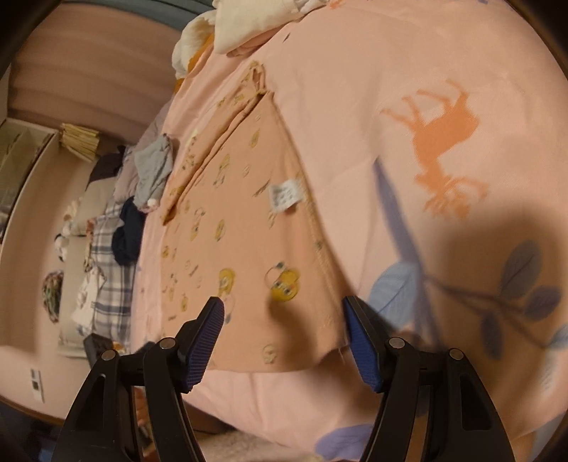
> Quick one: point <129, 238> nearer the lens than point <361, 204>?
No
> Ranking point <457, 273> and point <181, 198> by distance from the camera, which comes out farther?
point <181, 198>
> What's the 3D distance point <457, 273> to point <181, 198> in centimeters? A rough figure will do. Digits only.
43
> In the actual world, point <173, 307> is how far from point <213, 76> in centimeters? A rough figure will do. Digits only.
58
> Is point <209, 82> farther from the camera than point <173, 307>, or is it the other way around?
point <209, 82>
> Has point <213, 76> got more than 98 centimeters of space between it and the camera?
No
> Estimate the true distance between point <209, 82> and point <361, 204>. Report lengths in centimeters. A rough figure will do. Digits only.
61
